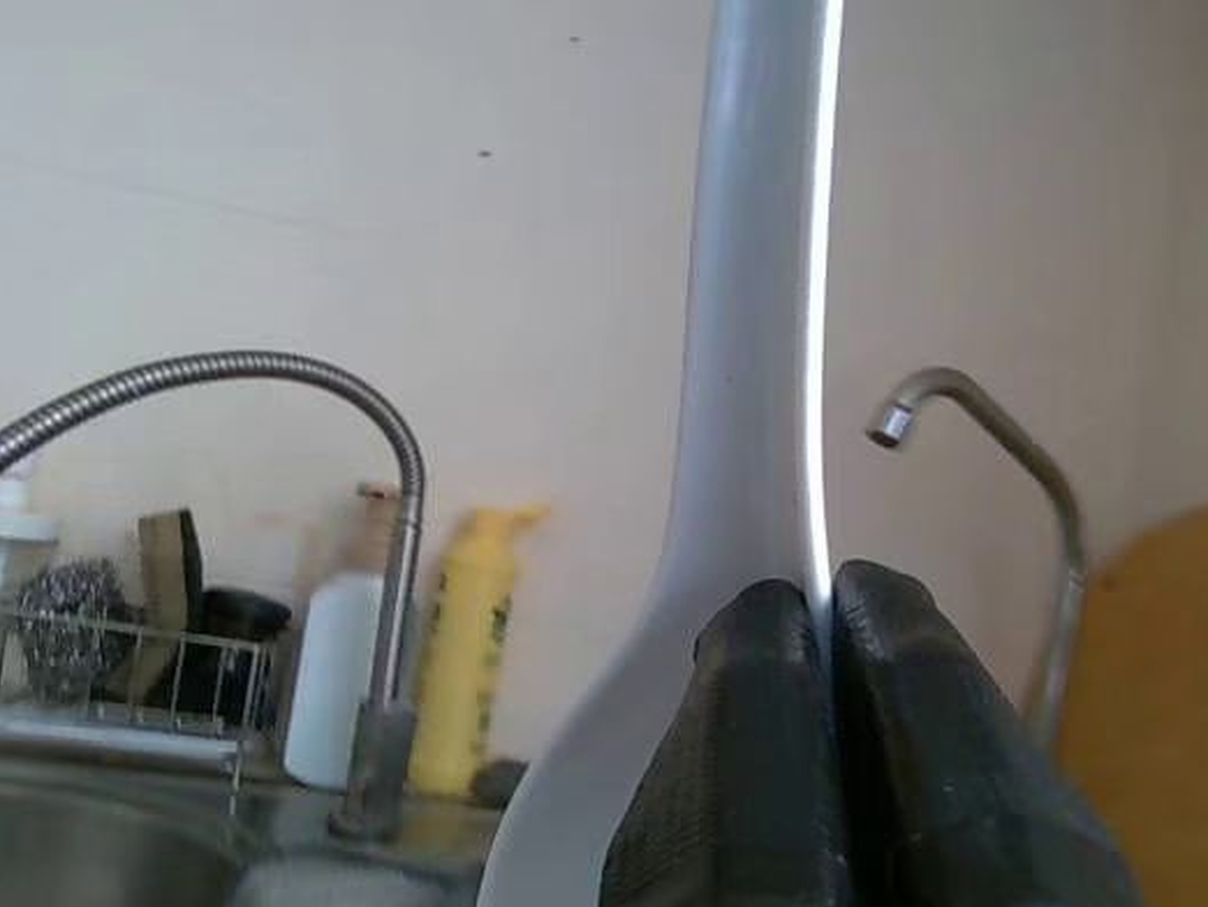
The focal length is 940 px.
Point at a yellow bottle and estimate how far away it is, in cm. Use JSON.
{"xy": [468, 649], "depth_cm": 60.6}
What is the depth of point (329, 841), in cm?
49.3
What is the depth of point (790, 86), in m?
0.102
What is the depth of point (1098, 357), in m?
0.822
